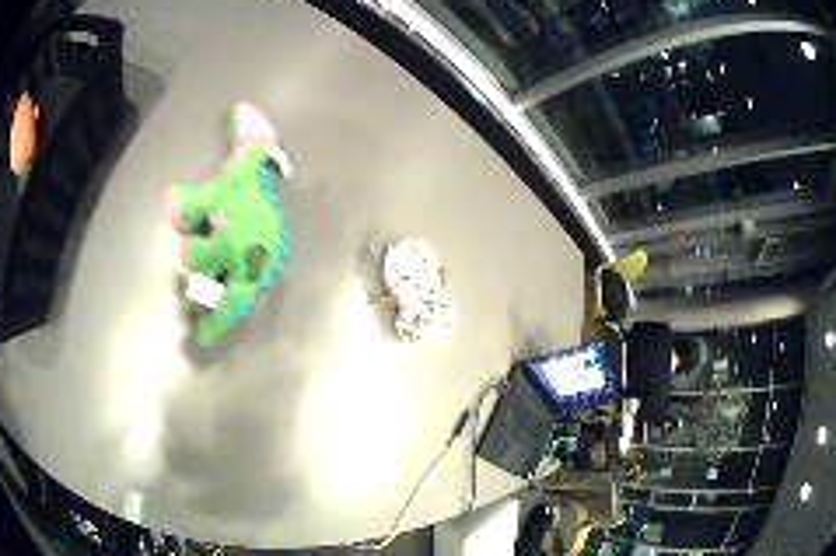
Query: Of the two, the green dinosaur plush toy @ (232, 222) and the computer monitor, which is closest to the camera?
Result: the green dinosaur plush toy
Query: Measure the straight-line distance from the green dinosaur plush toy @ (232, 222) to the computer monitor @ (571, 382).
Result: 81.9cm
